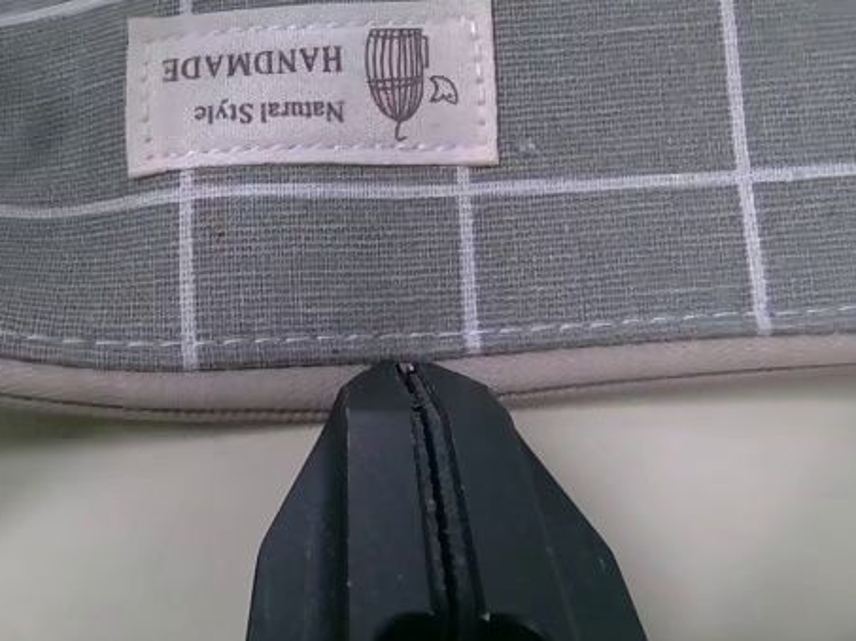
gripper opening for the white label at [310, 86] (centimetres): 2
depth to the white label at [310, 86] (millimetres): 102
